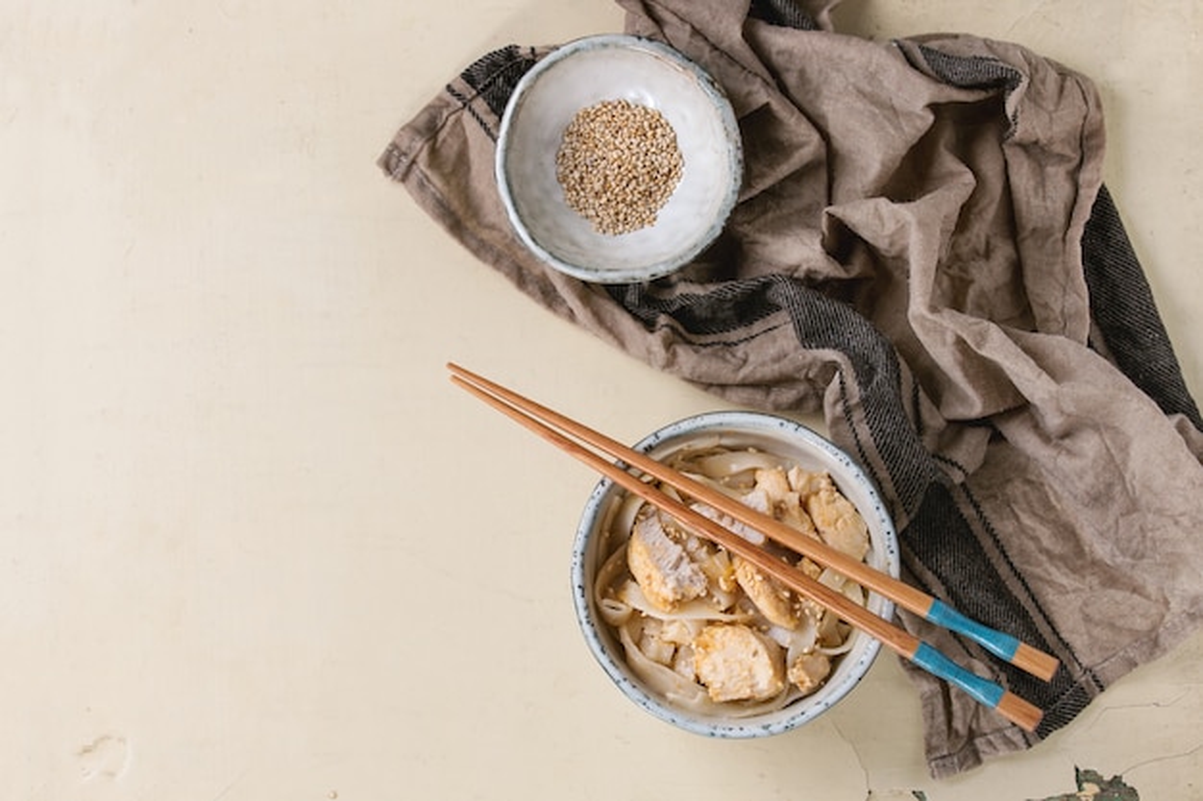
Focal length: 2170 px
Pixel (758, 340) is at a depth of 31.4 in.
In this image, the depth of the wooden chopstick at (788, 538) is roughly 28.6 in.
The distance from the camera to the chicken piece at (662, 565) comes out to 29.2 in.
The real-world distance between the wooden chopstick at (788, 538) and the chicken piece at (662, 565) is approximately 1.8 in.
The depth of the small round bowl at (802, 458) is 30.2 in.
